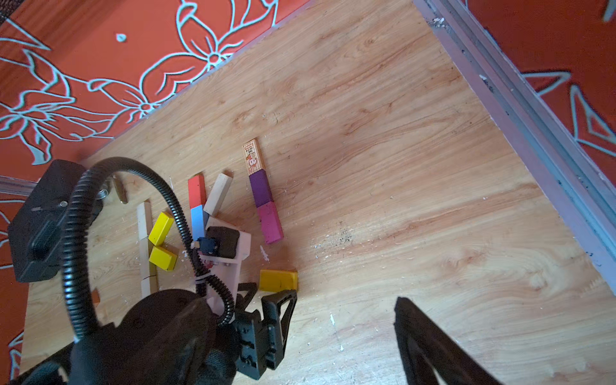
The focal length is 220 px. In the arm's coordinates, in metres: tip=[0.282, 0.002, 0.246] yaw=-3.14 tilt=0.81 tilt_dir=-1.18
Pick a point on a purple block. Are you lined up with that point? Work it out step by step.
Purple block: at (260, 188)
Spot straight below the gripper: (364, 271)
Gap right in the picture ≈ -0.167 m
Gap up in the picture ≈ 0.124 m
Picture right, in the arm's axes = (cos(yaw), sin(yaw)) = (cos(-3.14), sin(-3.14)) = (-1.000, -0.002)
Picture up, in the arm's axes = (-sin(yaw), cos(yaw)) = (0.002, -1.000)
Move = gap right × picture right + gap up × picture up = -0.167 × (-1.000, -0.002) + 0.124 × (0.002, -1.000) = (0.167, -0.124) m
Target = tip + move = (0.282, 0.002) + (0.167, -0.124) = (0.449, -0.122) m
Length of the move = √(0.167² + (-0.124)²) = 0.208 m
Lined up (within 0.02 m)? 0.208 ≥ 0.02, so no
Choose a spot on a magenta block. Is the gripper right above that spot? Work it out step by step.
Magenta block: at (271, 222)
Spot straight below the gripper: (364, 271)
Gap right in the picture ≈ -0.142 m
Gap up in the picture ≈ 0.068 m
Picture right, in the arm's axes = (cos(yaw), sin(yaw)) = (cos(-3.14), sin(-3.14)) = (-1.000, -0.002)
Picture up, in the arm's axes = (-sin(yaw), cos(yaw)) = (0.002, -1.000)
Move = gap right × picture right + gap up × picture up = -0.142 × (-1.000, -0.002) + 0.068 × (0.002, -1.000) = (0.142, -0.068) m
Target = tip + move = (0.282, 0.002) + (0.142, -0.068) = (0.424, -0.066) m
Length of the move = √(0.142² + (-0.068)²) = 0.157 m
Lined up (within 0.02 m)? 0.157 ≥ 0.02, so no
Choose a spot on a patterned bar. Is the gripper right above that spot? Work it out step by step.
Patterned bar: at (254, 158)
Spot straight below the gripper: (364, 271)
Gap right in the picture ≈ -0.183 m
Gap up in the picture ≈ 0.179 m
Picture right, in the arm's axes = (cos(yaw), sin(yaw)) = (cos(-3.14), sin(-3.14)) = (-1.000, -0.002)
Picture up, in the arm's axes = (-sin(yaw), cos(yaw)) = (0.002, -1.000)
Move = gap right × picture right + gap up × picture up = -0.183 × (-1.000, -0.002) + 0.179 × (0.002, -1.000) = (0.183, -0.179) m
Target = tip + move = (0.282, 0.002) + (0.183, -0.179) = (0.465, -0.177) m
Length of the move = √(0.183² + (-0.179)²) = 0.256 m
Lined up (within 0.02 m)? 0.256 ≥ 0.02, so no
